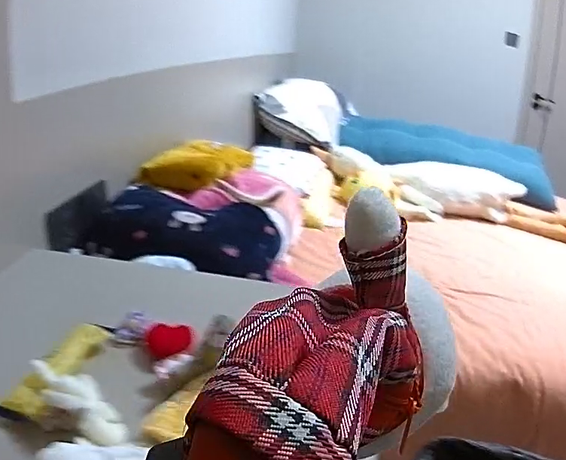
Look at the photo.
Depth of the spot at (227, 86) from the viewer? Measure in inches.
59.6
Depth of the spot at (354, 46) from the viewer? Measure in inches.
111.4
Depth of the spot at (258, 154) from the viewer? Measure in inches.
70.6
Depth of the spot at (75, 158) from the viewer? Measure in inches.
27.7
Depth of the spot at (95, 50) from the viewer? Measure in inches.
27.9
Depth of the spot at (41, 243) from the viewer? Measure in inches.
25.1
